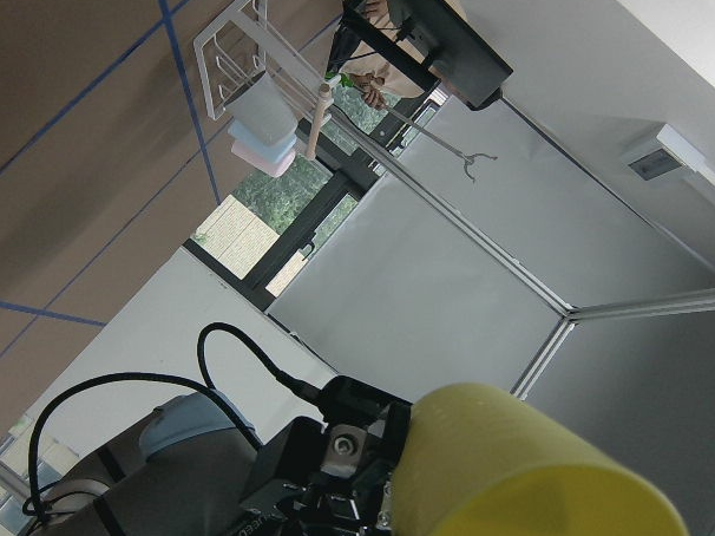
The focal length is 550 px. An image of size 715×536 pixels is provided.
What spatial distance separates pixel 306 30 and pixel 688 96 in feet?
6.36

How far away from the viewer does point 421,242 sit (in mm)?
2836

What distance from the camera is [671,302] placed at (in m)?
1.11

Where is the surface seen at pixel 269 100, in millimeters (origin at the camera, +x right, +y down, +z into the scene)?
(-116, -220, 723)

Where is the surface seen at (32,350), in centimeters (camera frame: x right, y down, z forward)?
(-59.0, 14.9, 99.4)

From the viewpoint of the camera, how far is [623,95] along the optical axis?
8.180 feet

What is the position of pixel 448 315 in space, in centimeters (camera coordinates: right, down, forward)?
(46.7, 24.4, 280.0)

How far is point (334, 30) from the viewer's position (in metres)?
1.17

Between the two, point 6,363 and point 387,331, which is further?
point 387,331

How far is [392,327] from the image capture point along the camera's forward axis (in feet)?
8.99

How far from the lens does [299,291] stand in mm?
2695

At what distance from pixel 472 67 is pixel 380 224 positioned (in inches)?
67.13

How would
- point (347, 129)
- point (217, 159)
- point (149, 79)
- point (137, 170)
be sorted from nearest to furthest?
point (149, 79), point (137, 170), point (217, 159), point (347, 129)

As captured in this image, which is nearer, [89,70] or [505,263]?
[89,70]

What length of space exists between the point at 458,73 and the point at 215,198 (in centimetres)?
63.3

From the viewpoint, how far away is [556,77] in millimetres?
2687

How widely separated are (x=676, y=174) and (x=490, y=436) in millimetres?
2829

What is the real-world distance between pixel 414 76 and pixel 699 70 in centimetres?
153.9

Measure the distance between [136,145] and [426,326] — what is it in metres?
2.15

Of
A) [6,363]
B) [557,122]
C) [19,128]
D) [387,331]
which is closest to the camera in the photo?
[19,128]

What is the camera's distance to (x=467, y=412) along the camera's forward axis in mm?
175

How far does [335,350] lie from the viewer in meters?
2.68

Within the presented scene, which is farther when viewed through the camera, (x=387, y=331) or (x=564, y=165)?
(x=564, y=165)
